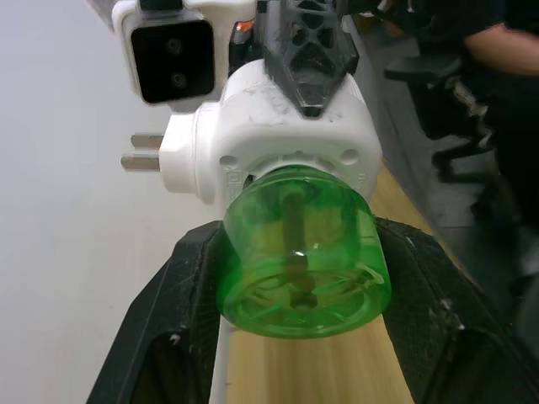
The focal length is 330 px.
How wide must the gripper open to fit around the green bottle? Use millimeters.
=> 36 mm.
